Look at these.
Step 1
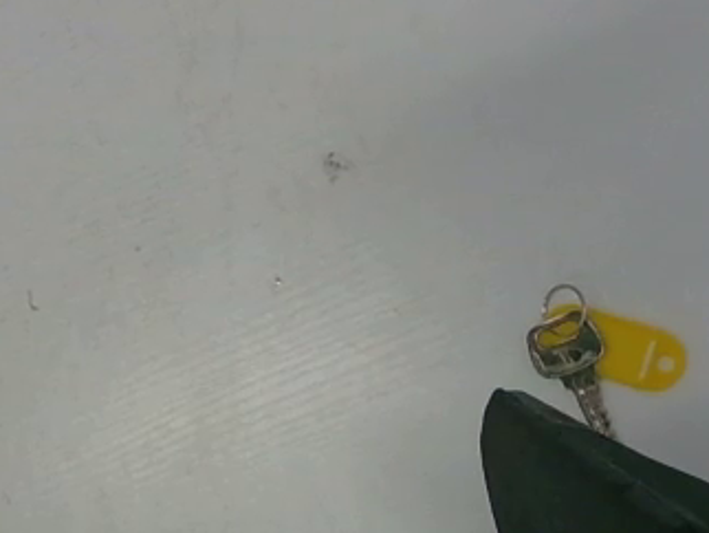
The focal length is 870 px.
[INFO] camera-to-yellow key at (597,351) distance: 12.7 inches.
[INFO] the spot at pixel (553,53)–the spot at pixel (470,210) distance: 2.6 inches.
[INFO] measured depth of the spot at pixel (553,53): 13.4 inches.
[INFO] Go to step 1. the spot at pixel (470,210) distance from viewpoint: 13.3 inches.
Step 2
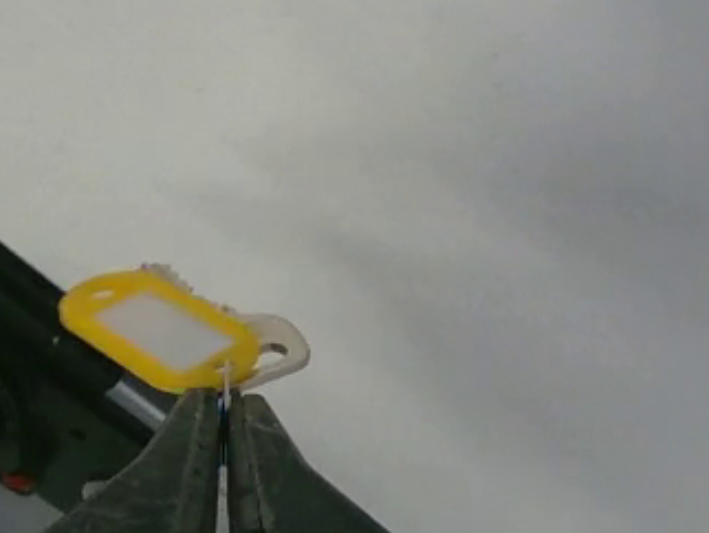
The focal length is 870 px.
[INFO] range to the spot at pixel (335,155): 8.2 inches.
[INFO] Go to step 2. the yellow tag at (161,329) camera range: 6.2 inches.
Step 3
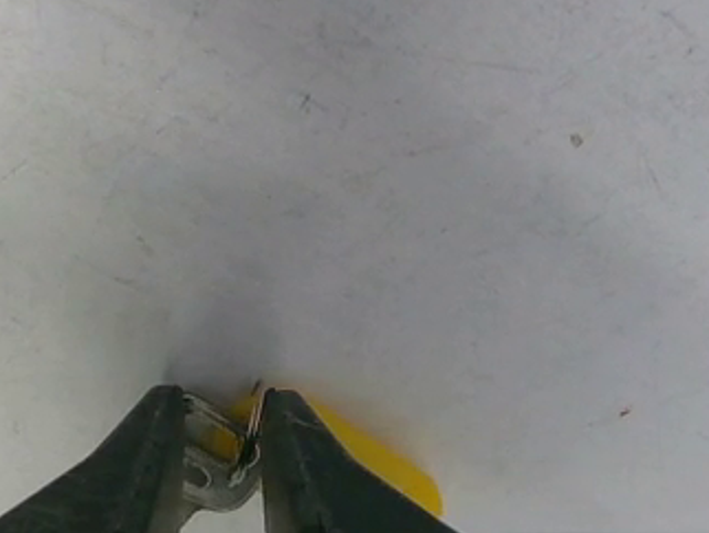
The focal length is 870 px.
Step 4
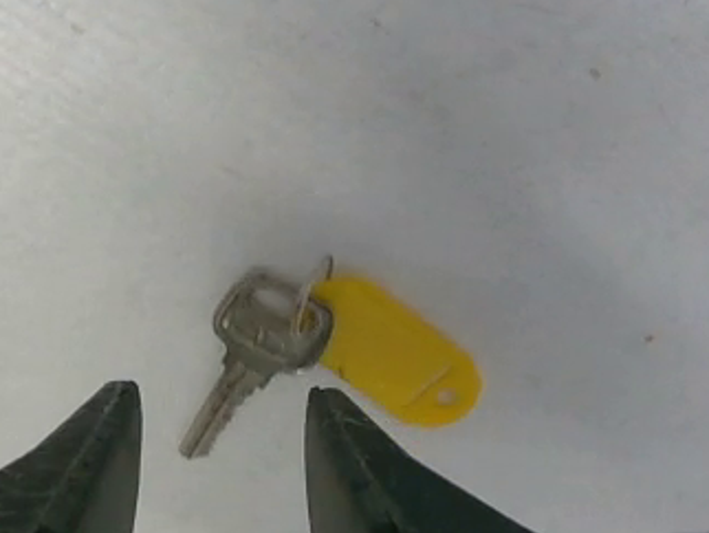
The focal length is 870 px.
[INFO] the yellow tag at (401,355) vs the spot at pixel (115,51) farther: The yellow tag at (401,355).
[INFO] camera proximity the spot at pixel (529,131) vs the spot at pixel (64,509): The spot at pixel (64,509).
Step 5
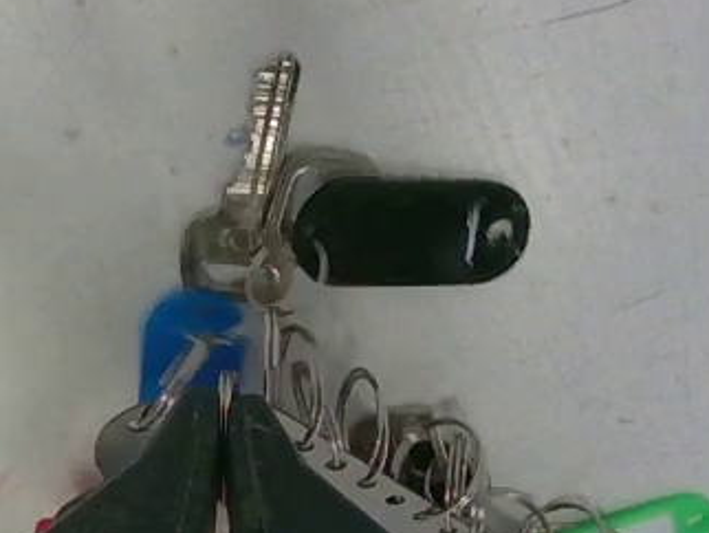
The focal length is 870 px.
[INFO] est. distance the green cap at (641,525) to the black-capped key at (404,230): 4.8 inches.
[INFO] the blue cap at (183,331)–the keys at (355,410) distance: 1.9 inches.
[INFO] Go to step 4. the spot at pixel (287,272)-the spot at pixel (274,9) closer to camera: The spot at pixel (274,9).
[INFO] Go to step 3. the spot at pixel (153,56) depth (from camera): 4.6 inches.
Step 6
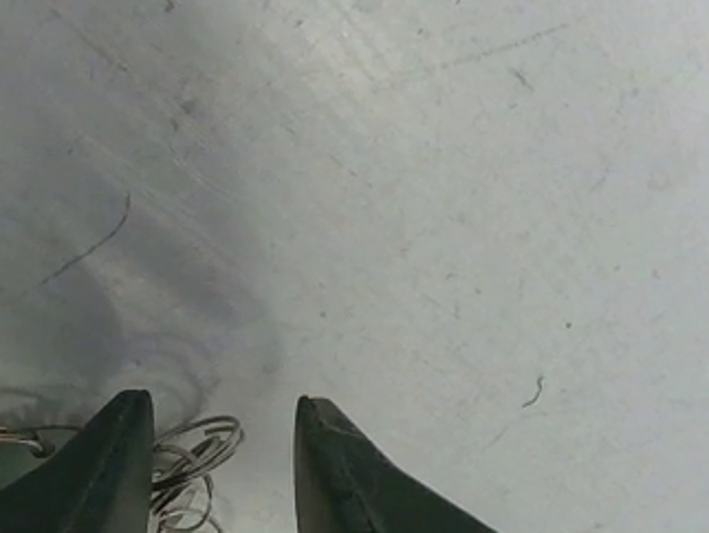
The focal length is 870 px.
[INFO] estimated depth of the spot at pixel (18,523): 3.2 inches.
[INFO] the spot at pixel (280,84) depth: 5.2 inches.
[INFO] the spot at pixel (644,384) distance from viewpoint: 8.8 inches.
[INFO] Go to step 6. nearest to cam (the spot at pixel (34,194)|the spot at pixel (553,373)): The spot at pixel (34,194).
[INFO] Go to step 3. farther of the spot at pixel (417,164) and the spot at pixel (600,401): The spot at pixel (600,401).
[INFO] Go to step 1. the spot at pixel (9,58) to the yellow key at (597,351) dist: 11.2 inches.
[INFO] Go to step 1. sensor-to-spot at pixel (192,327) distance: 13.9 inches.
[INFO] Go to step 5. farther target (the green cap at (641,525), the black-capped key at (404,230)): The green cap.
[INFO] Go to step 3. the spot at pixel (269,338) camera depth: 5.8 inches.
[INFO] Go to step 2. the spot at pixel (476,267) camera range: 8.8 inches.
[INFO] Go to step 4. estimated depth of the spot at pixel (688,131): 7.1 inches.
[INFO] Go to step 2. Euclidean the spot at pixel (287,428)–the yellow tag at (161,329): 5.2 inches.
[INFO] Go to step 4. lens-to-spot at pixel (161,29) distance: 6.3 inches.
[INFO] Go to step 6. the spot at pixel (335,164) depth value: 5.7 inches.
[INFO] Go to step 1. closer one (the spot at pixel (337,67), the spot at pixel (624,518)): The spot at pixel (624,518).
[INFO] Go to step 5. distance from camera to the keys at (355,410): 8.0 inches.
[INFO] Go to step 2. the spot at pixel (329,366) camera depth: 10.2 inches.
